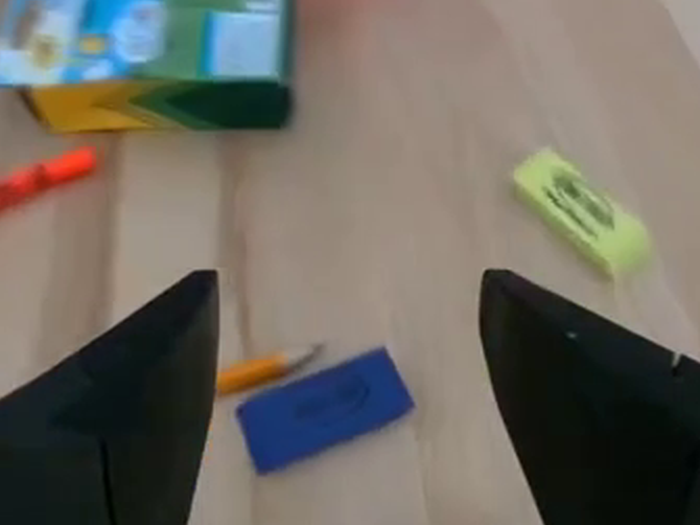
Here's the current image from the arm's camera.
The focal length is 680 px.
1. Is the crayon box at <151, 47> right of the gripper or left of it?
left
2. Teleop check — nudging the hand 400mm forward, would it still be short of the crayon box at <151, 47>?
No
